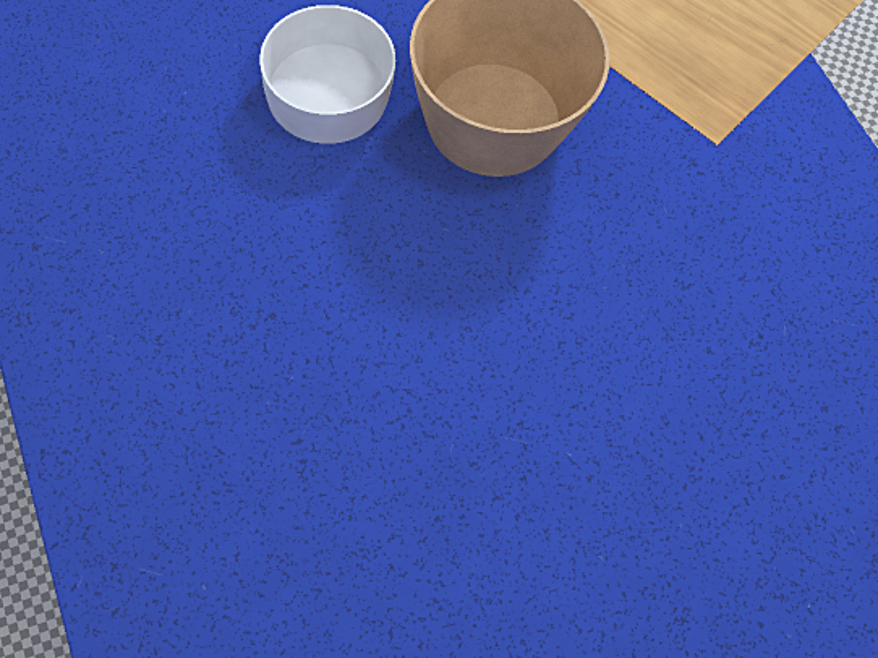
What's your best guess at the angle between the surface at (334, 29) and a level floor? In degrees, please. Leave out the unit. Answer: 85
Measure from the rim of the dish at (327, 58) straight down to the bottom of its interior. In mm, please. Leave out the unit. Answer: 50
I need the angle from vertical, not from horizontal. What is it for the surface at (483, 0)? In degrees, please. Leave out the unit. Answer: 11
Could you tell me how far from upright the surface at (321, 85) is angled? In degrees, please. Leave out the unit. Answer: 90
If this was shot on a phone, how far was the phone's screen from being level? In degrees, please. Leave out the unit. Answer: 25
